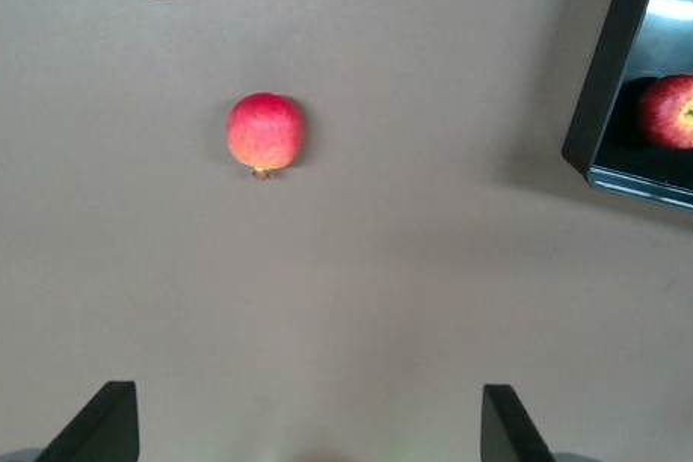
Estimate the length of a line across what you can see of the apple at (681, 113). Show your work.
Physical span ≈ 7.0 cm
Endpoints: (681, 76), (681, 150)
Span in the image = 150 - 76 = 74 px
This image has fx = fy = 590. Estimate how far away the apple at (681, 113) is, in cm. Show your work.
Depth = focal length × physical span / span in the image = 590 × 7.0 / 74 = 55.8 cm
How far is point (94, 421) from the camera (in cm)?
12.7
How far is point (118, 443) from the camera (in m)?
0.14
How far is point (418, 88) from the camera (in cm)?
61.7
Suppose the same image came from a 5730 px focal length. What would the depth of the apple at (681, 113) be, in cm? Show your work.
Depth = focal length × physical span / span in the image = 5730 × 7.0 / 74 = 542.0 cm
